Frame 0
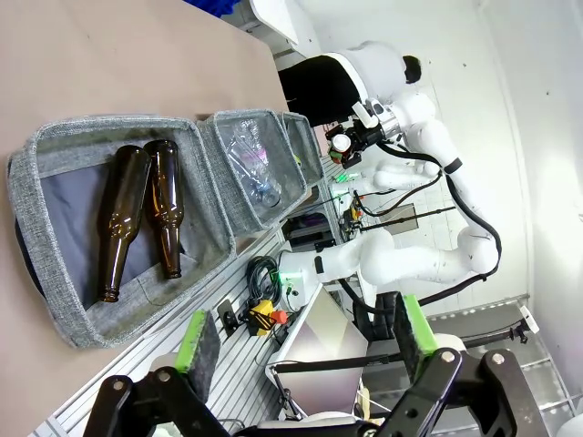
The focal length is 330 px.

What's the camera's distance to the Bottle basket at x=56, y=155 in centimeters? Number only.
31
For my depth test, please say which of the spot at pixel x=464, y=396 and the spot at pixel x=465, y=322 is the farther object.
spot at pixel x=465, y=322
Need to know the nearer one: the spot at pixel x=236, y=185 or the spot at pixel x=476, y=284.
spot at pixel x=236, y=185
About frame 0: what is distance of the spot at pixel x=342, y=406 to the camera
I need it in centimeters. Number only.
98
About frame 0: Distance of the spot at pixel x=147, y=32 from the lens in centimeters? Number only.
49
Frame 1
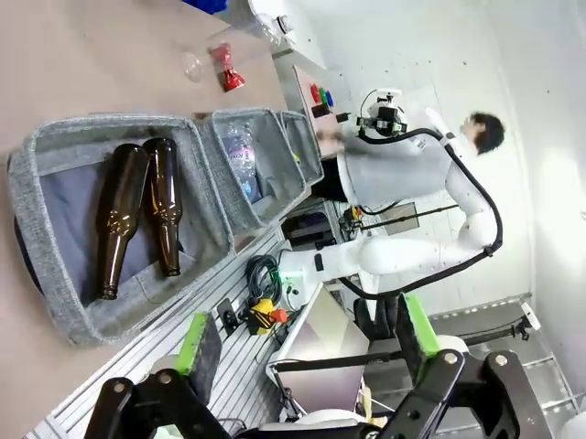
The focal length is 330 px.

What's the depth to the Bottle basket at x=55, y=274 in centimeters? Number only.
25
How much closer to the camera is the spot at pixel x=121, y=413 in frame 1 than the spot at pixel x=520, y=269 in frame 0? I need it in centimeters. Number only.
323
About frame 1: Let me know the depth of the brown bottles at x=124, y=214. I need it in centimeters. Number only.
35
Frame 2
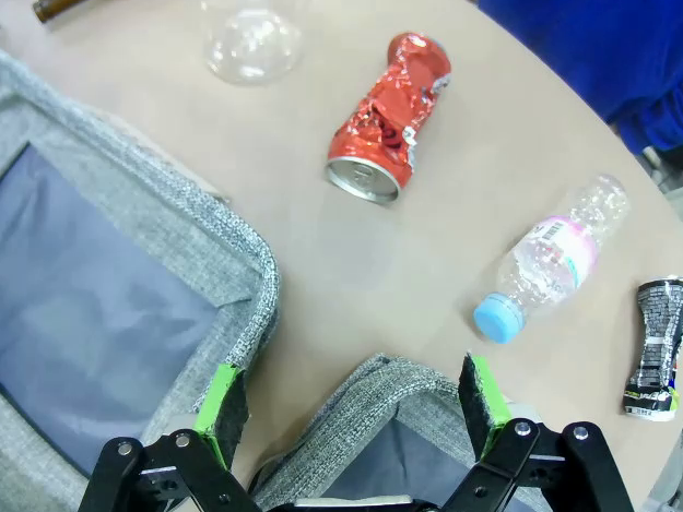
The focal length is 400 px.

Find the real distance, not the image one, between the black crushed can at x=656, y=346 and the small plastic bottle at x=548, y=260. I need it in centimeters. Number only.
16
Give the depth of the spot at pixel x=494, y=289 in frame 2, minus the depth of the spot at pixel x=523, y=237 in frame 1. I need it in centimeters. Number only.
-290
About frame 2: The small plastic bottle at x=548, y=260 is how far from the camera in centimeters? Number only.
24
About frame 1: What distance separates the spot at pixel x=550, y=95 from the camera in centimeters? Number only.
191
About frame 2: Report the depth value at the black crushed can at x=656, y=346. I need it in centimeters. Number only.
27
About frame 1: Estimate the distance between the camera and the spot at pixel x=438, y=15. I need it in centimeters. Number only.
266
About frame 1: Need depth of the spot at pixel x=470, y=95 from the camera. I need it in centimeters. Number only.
287
